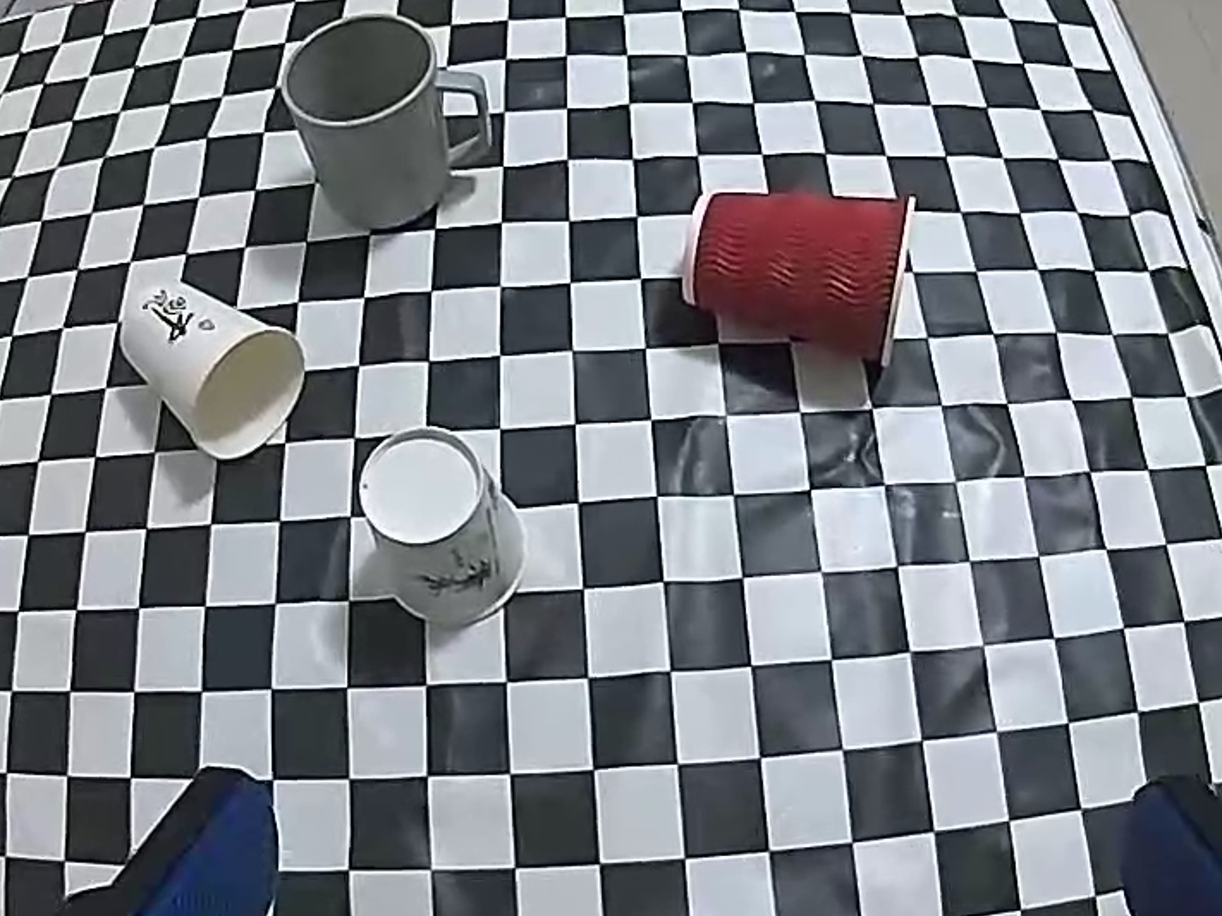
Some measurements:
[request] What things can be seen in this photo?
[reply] A mug, three other cups and the blue and black tips of a gripper can be seen over a checkered cloth.
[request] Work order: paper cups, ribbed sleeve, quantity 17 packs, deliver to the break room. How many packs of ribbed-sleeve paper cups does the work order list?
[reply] The work order lists 17 packs.
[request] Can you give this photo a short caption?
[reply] Cups scattered on a checkered surface
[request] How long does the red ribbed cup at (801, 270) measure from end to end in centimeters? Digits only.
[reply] 10.4
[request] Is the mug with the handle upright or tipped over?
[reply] Standing upright
